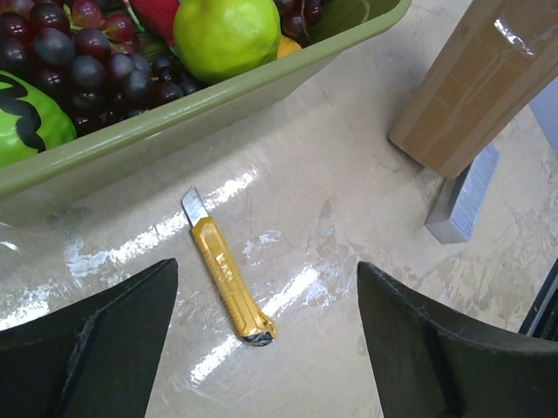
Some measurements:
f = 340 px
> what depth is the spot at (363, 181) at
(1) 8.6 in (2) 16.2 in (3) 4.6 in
(2) 16.2 in
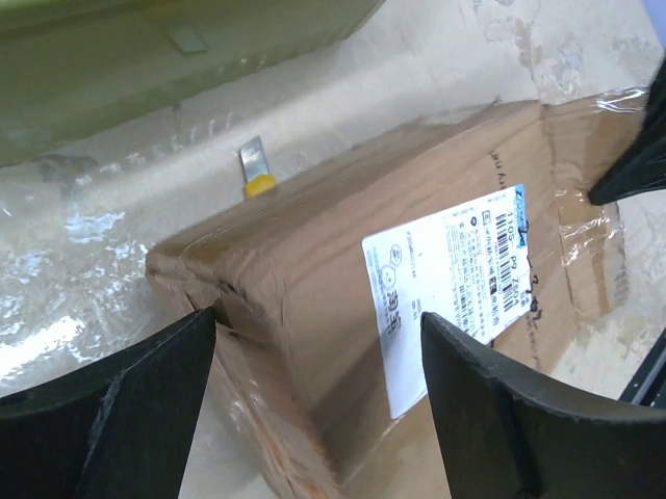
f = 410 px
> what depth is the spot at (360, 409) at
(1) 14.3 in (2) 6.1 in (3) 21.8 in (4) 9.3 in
(2) 6.1 in
